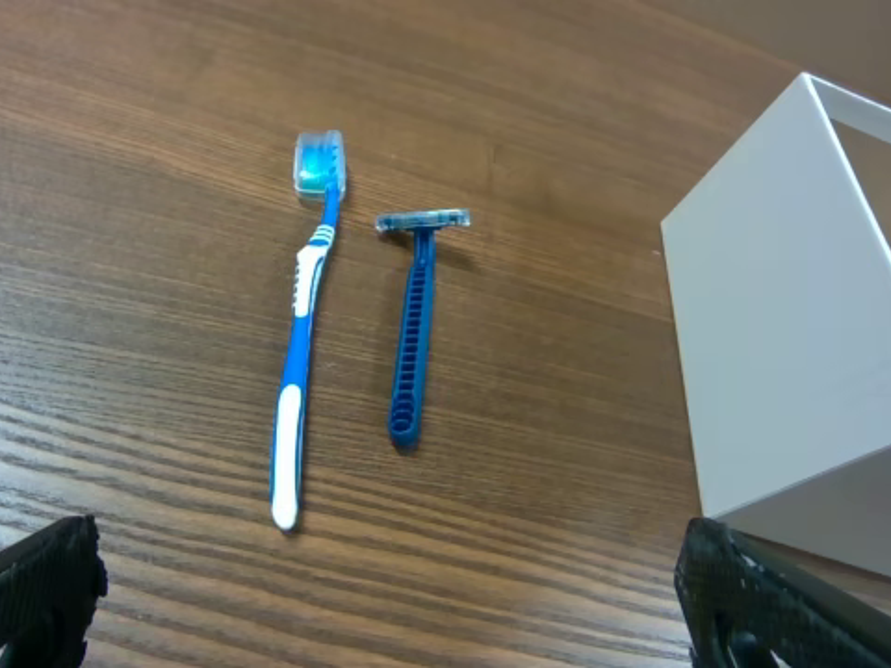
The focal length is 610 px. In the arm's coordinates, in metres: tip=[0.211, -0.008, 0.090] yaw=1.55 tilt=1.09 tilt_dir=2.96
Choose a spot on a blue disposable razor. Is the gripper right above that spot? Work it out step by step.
Blue disposable razor: at (418, 221)
Going straight down, the gripper lands at: (285, 643)
Error right in the picture ≈ 0.039 m
Error up in the picture ≈ 0.174 m
Picture right, in the arm's axes = (cos(yaw), sin(yaw)) = (cos(1.55), sin(1.55)) = (0.021, 1.000)
Picture up, in the arm's axes = (-sin(yaw), cos(yaw)) = (-1.000, 0.021)
Move = error right × picture right + error up × picture up = 0.039 × (0.021, 1.000) + 0.174 × (-1.000, 0.021) = (-0.173, 0.043) m
New position = tip + move = (0.211, -0.008) + (-0.173, 0.043) = (0.038, 0.035) m
Length of the move = √((-0.173)² + 0.043²) = 0.178 m
Lined up (within 0.02 m)? 0.178 ≥ 0.02, so no
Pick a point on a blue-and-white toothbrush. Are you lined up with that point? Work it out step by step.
Blue-and-white toothbrush: at (320, 164)
Going straight down, the gripper lands at: (285, 643)
Error right in the picture ≈ -0.007 m (as if seen from straight overhead; perspective puts the point's pixel right of the landing spot)
Error up in the picture ≈ 0.200 m
Picture right, in the arm's axes = (cos(yaw), sin(yaw)) = (cos(1.55), sin(1.55)) = (0.021, 1.000)
Picture up, in the arm's axes = (-sin(yaw), cos(yaw)) = (-1.000, 0.021)
Move = error right × picture right + error up × picture up = -0.007 × (0.021, 1.000) + 0.200 × (-1.000, 0.021) = (-0.200, -0.003) m
New position = tip + move = (0.211, -0.008) + (-0.200, -0.003) = (0.011, -0.011) m
Length of the move = √((-0.200)² + (-0.003)²) = 0.200 m
Lined up (within 0.02 m)? 0.200 ≥ 0.02, so no
